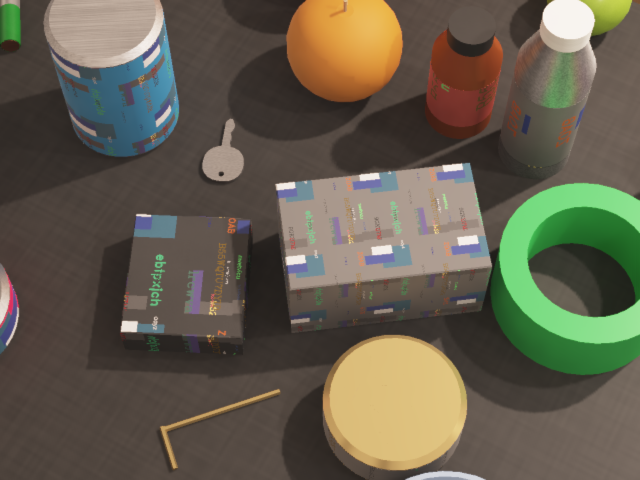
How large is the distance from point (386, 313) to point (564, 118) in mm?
165

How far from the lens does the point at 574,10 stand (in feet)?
2.50

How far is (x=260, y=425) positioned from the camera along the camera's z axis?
78.8 cm

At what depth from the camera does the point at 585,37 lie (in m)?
0.76

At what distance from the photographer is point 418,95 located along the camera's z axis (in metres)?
0.90

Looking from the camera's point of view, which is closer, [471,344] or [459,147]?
[471,344]

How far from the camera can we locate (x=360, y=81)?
85.5 centimetres

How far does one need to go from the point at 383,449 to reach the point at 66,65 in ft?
0.99

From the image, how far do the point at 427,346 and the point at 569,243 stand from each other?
0.14m

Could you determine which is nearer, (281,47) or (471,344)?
(471,344)

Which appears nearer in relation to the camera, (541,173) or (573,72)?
(573,72)

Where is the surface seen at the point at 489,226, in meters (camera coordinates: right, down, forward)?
(0.112, -0.009, 0.854)

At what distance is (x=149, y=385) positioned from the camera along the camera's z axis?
2.627ft

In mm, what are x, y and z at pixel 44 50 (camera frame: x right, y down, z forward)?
(-196, -135, 923)

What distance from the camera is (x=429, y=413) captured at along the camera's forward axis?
0.76m

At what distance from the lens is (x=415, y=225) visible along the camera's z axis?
783 millimetres

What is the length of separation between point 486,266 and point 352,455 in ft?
0.45
